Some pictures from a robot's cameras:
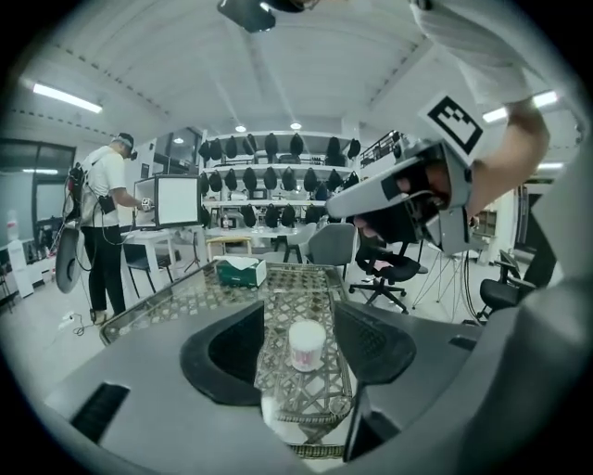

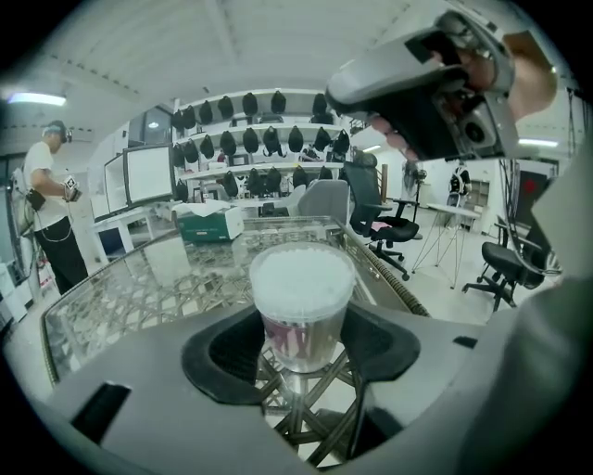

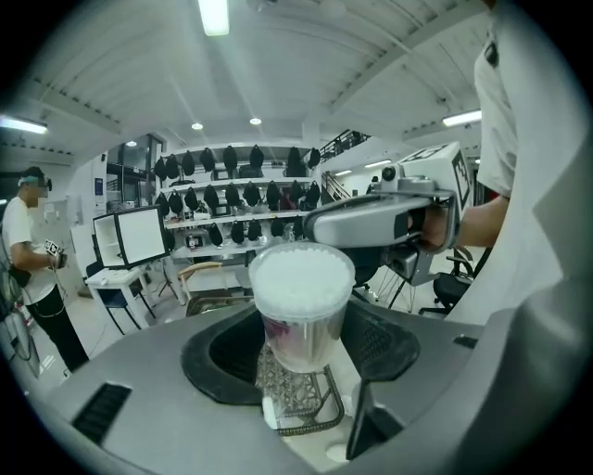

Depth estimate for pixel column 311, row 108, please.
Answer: Around 1.84 m
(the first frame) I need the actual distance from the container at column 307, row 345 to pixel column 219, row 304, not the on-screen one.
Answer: Around 0.32 m
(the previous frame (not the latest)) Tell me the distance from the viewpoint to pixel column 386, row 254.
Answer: Around 1.25 m
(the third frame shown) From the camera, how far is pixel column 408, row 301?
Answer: Around 1.39 m
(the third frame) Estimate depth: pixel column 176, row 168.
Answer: Around 1.16 m
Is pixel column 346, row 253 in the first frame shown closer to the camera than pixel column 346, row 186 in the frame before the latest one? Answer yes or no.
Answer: No
